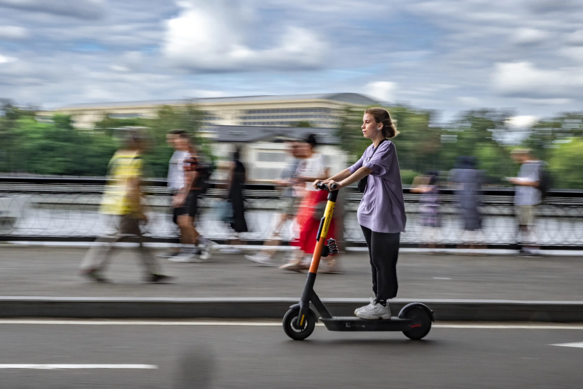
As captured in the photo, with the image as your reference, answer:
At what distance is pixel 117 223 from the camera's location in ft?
22.9

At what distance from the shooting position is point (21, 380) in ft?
12.3

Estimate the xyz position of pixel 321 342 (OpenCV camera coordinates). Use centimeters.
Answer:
(23, 111, 487)

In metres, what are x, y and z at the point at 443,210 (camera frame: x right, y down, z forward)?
(2.50, 0.27, 10.66)

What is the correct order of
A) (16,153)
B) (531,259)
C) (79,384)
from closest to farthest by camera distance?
1. (79,384)
2. (531,259)
3. (16,153)

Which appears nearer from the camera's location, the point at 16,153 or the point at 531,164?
the point at 531,164

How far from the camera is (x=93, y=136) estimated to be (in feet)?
119

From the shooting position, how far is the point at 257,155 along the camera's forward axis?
11.5 meters

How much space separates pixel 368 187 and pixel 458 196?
5793 mm

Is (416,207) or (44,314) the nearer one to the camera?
(44,314)

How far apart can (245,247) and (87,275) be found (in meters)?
3.52

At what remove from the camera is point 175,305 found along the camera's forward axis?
5648mm

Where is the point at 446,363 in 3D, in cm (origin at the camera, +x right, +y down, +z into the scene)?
(104, 113, 436)

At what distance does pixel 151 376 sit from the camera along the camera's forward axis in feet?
12.8

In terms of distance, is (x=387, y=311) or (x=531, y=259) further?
(x=531, y=259)

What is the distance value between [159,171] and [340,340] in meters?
13.7

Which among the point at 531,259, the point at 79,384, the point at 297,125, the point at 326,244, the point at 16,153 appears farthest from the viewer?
the point at 297,125

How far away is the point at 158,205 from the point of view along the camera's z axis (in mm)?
10336

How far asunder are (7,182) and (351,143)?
19.3ft

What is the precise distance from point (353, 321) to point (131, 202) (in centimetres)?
296

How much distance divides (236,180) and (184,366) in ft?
18.7

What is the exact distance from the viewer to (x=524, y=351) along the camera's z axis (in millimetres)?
4758

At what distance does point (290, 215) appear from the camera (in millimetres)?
8719
